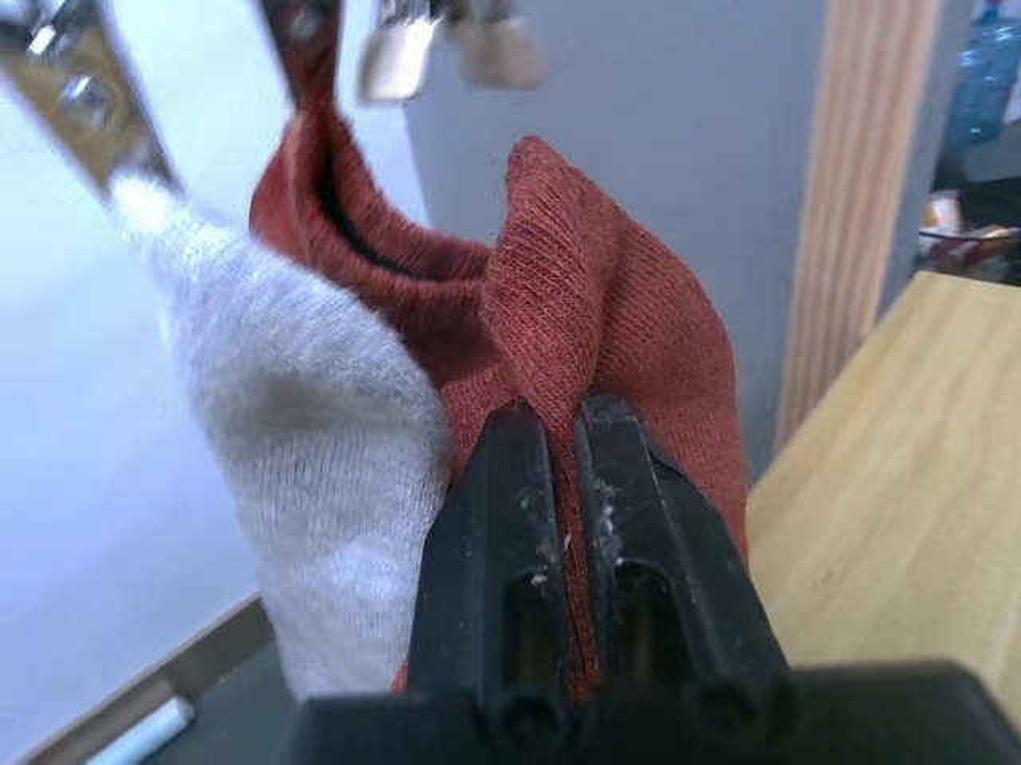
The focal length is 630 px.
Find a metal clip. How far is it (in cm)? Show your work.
Pixel: (61, 59)
Opposite edges: (41, 116), (131, 80)
Size in pixels = √((131 − 41)² + (116 − 80)²) = 97 px
True size ≈ 1.6 cm
Depth = focal length × true size / size in pixels = 630 × 1.6 / 97 = 10.4 cm
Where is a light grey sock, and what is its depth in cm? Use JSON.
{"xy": [324, 421], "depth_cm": 8.8}
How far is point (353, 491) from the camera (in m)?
0.093
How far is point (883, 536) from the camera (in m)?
0.258
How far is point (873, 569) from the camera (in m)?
0.246
